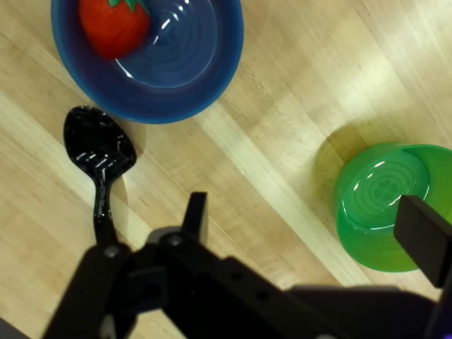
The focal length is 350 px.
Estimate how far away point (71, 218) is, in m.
0.34
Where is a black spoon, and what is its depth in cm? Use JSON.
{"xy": [101, 197], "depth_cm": 30.3}
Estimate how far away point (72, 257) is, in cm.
35.3
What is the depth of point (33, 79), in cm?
28.8
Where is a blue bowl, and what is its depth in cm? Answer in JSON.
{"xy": [174, 101], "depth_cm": 25.7}
